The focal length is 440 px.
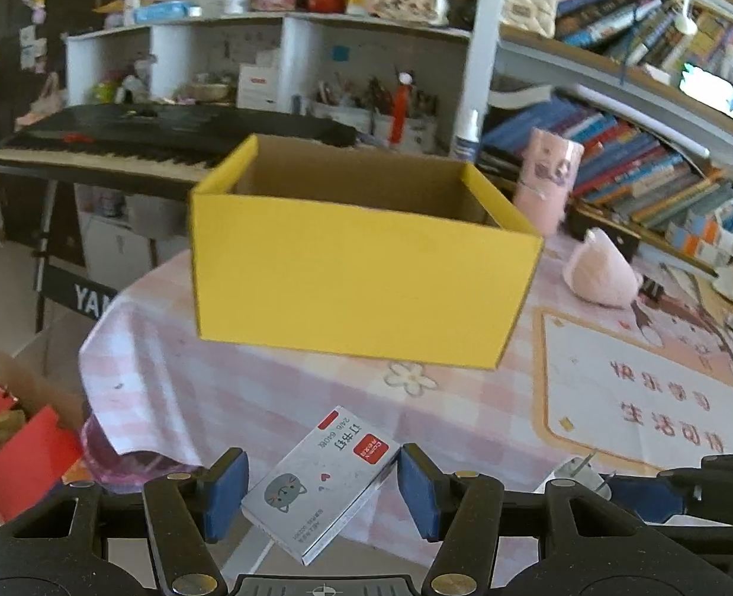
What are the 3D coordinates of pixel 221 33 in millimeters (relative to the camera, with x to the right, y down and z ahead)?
(-396, -785, 1073)

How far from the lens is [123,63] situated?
113.7 cm

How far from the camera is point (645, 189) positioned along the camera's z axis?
2.425ft

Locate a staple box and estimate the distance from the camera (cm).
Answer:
(317, 487), 12.8 cm

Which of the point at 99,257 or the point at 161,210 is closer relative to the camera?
the point at 161,210

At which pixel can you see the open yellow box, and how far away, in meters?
(359,271), 0.291 meters

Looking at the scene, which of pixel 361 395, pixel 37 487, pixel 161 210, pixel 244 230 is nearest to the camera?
pixel 244 230

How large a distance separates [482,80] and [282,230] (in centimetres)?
59.8

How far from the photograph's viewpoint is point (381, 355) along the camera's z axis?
1.084 ft

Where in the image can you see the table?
[472, 407]

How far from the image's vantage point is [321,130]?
0.803 m

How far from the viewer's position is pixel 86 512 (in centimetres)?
6.8

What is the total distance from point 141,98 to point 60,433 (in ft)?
2.900

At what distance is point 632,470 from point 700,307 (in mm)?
485

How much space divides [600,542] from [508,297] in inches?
10.07

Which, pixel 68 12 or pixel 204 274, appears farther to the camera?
pixel 68 12

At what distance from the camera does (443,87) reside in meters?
0.961

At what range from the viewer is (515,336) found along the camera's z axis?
393 millimetres

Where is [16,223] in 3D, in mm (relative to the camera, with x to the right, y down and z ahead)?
(-1833, -461, 1788)

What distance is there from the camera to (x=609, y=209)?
2.597ft
